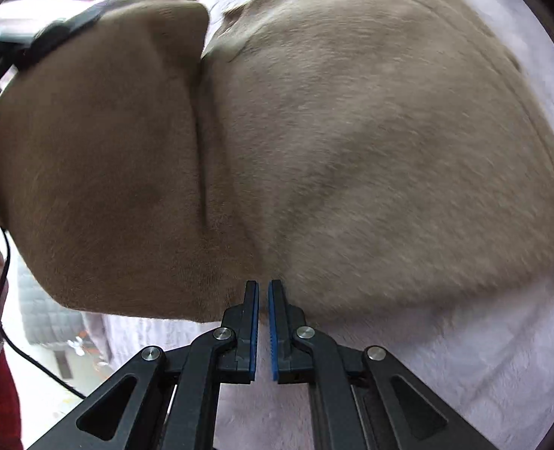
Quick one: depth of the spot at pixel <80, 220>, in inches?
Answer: About 2.9 inches
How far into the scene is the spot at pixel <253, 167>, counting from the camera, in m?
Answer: About 0.122 metres
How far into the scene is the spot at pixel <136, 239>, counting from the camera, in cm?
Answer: About 9.7 centimetres
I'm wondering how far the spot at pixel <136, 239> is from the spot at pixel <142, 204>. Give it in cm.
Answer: About 1.8 centimetres
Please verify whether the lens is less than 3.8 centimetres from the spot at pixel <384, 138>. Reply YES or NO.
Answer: NO
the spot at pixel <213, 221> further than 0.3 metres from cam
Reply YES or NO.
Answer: NO
